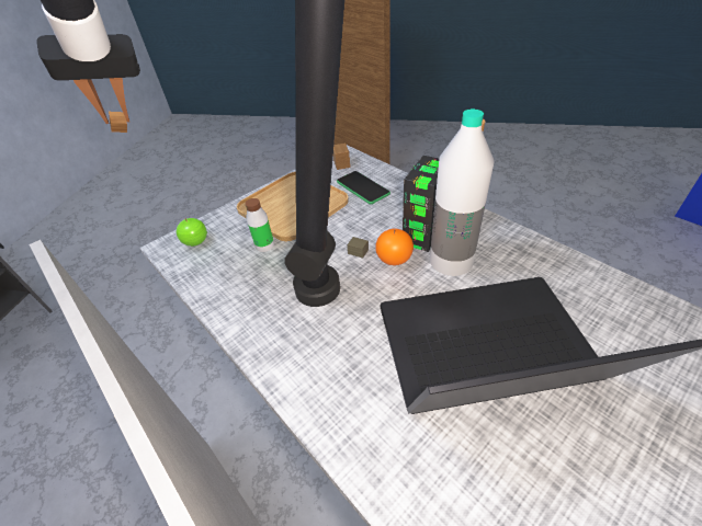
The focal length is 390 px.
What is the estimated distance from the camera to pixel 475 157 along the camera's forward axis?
614 millimetres

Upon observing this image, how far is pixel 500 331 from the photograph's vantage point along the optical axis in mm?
667

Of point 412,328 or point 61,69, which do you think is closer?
point 61,69

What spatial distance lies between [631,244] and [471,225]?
1.90 meters

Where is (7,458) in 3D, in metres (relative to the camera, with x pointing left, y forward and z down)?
(1.320, 1.513, 0.752)

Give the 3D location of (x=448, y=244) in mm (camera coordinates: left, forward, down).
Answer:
(-180, 733, -34)

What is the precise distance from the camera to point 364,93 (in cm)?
235.2

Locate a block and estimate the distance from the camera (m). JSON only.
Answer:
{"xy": [341, 156], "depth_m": 1.074}

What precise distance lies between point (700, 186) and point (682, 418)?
2.14 metres

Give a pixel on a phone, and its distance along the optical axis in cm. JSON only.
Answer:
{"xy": [363, 187], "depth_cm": 101.3}

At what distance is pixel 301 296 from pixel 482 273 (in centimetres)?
35.9

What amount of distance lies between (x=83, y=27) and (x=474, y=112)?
523mm

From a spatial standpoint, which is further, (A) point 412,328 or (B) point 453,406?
(A) point 412,328

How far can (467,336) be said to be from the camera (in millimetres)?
664

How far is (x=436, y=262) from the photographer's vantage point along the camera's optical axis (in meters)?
0.78

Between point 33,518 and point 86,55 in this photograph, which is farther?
point 33,518

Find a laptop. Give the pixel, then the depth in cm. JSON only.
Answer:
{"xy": [497, 345], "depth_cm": 64.7}

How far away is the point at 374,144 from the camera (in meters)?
2.52

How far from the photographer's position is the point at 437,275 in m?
0.79

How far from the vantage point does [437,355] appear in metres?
0.64
